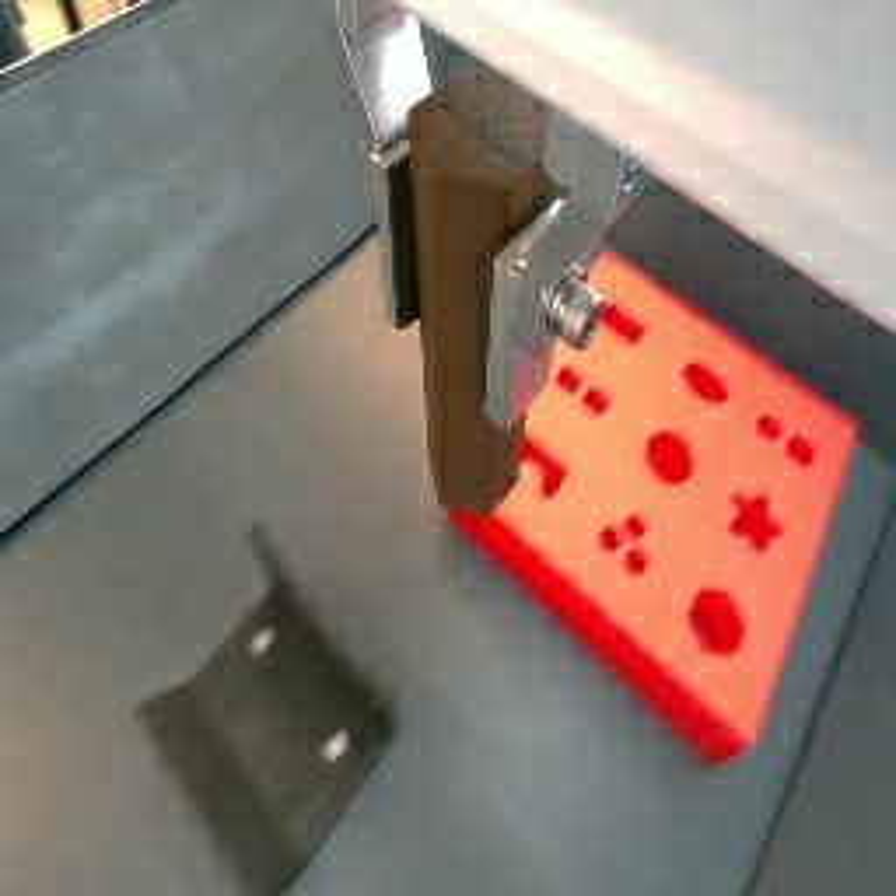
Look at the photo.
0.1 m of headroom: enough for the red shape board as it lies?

yes

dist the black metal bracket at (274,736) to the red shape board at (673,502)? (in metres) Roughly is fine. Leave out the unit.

0.30

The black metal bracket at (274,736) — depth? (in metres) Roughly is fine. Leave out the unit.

0.36

